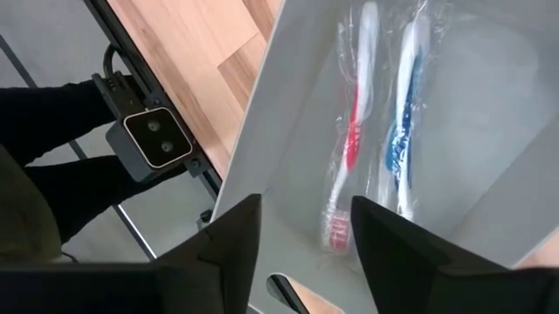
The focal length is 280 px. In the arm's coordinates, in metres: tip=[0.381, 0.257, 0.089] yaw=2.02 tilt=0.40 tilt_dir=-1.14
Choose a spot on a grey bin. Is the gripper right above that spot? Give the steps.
Grey bin: pixel (515, 131)
Going straight down, the gripper lands at: (351, 140)
Offset right in the picture ≈ 0.088 m
Offset up in the picture ≈ 0.015 m
Picture right, in the arm's axes = (cos(yaw), sin(yaw)) = (cos(2.02), sin(2.02)) = (-0.434, 0.901)
Picture up, in the arm's axes = (-sin(yaw), cos(yaw)) = (-0.901, -0.434)
Move = offset right * picture right + offset up * picture up = 0.088 * (-0.434, 0.901) + 0.015 * (-0.901, -0.434) = (-0.052, 0.073) m
New position = tip + move = (0.381, 0.257) + (-0.052, 0.073) = (0.329, 0.330) m
Length of the move = sqrt((-0.052)^2 + 0.073^2) = 0.090 m
Lined up (within 0.02 m)? 0.090 >= 0.02, so no
